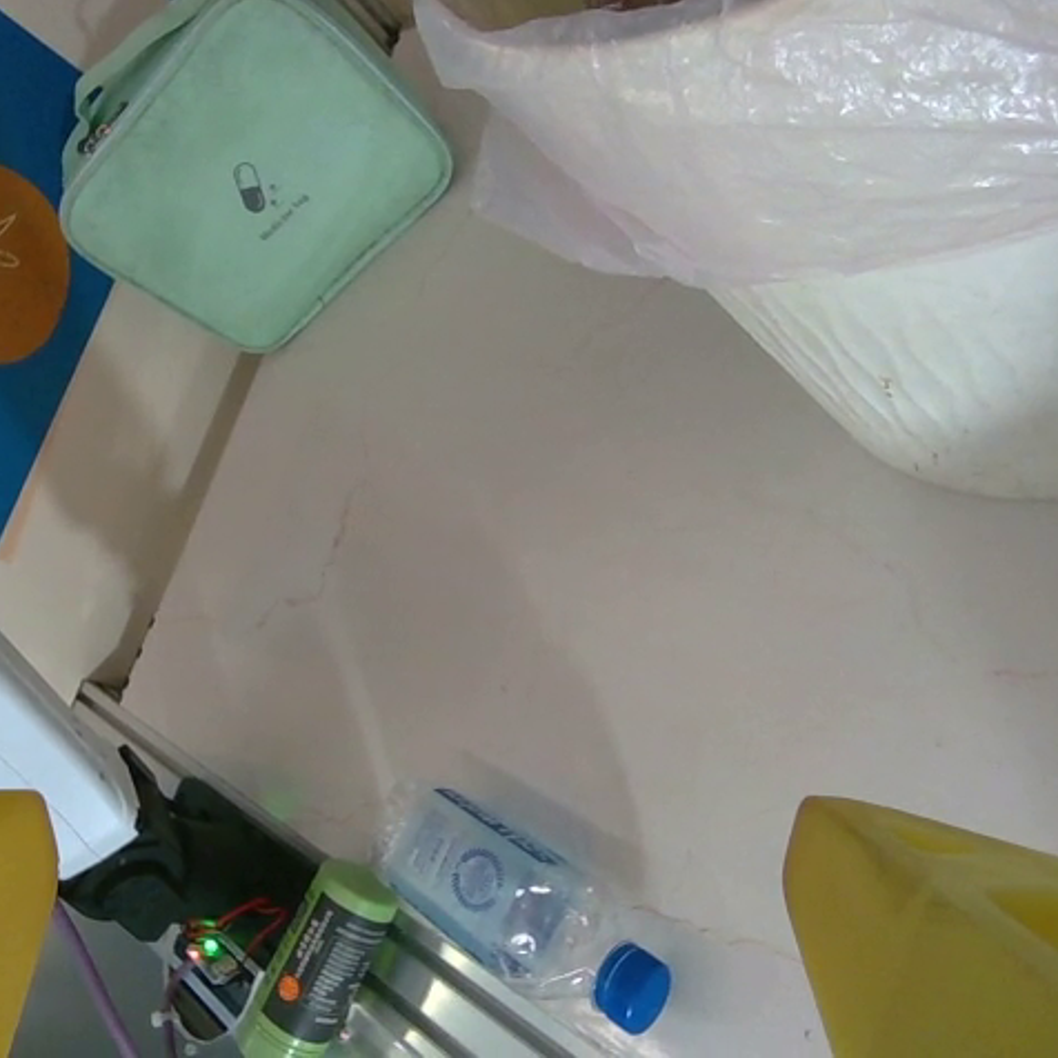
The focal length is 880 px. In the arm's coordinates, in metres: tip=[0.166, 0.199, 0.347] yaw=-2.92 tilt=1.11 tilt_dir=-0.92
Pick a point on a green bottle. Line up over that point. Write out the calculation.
Green bottle: at (316, 970)
Where the gripper would land: (995, 942)
Error right in the picture ≈ -0.313 m
Error up in the picture ≈ -0.011 m
Picture right, in the arm's axes = (cos(yaw), sin(yaw)) = (cos(-2.92), sin(-2.92)) = (-0.976, -0.220)
Picture up, in the arm's axes = (-sin(yaw), cos(yaw)) = (0.220, -0.976)
Move = error right × picture right + error up × picture up = -0.313 × (-0.976, -0.220) + (-0.011) × (0.220, -0.976) = (0.303, 0.080) m
Target = tip + move = (0.166, 0.199) + (0.303, 0.080) = (0.469, 0.279) m
Distance to move = √(0.303² + 0.080²) = 0.313 m
Lined up before the move (within 0.02 m)? 0.313 ≥ 0.02, so no
